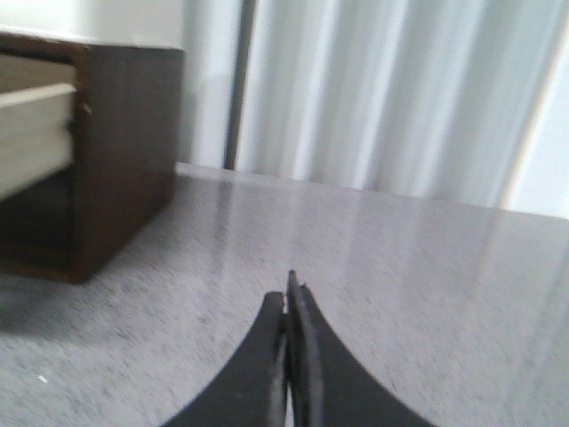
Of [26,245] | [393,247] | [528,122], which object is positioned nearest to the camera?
[26,245]

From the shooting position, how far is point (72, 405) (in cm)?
26.9

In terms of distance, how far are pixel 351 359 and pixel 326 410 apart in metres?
0.02

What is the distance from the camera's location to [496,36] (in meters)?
0.71

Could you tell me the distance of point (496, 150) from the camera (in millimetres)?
780

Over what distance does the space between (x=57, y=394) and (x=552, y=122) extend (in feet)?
2.63

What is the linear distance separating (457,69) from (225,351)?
0.62 m

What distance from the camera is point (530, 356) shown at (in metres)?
0.39

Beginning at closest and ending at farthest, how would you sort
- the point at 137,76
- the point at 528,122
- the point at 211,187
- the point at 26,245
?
the point at 26,245
the point at 137,76
the point at 211,187
the point at 528,122

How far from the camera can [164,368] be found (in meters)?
0.31

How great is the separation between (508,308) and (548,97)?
0.45 metres

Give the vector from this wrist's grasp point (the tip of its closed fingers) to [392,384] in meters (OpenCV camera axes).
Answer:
(0.079, 0.102, 0.210)

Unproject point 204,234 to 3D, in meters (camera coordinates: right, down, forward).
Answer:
(-0.093, 0.038, 0.531)

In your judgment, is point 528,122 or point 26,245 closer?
point 26,245

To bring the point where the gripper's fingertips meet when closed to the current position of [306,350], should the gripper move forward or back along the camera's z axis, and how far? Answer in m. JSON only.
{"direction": "back", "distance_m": 0.034}

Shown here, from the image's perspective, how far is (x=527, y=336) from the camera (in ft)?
1.36

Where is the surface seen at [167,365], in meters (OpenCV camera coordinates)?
(-0.081, 0.115, 0.313)

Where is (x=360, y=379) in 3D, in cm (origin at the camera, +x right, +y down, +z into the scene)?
(1.3, 2.9, 7.3)

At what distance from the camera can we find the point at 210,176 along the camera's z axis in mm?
762

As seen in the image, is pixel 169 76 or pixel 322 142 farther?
pixel 322 142

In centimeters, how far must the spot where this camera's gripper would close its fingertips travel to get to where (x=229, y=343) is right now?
24.4

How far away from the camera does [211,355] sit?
0.33 metres

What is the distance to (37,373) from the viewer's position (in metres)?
0.29

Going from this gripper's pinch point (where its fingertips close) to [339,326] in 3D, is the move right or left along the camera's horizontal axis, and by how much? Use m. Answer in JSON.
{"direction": "right", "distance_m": 0.048}

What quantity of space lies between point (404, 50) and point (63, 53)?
56.1 cm

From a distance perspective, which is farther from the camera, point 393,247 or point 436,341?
point 393,247

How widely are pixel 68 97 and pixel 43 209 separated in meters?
0.10
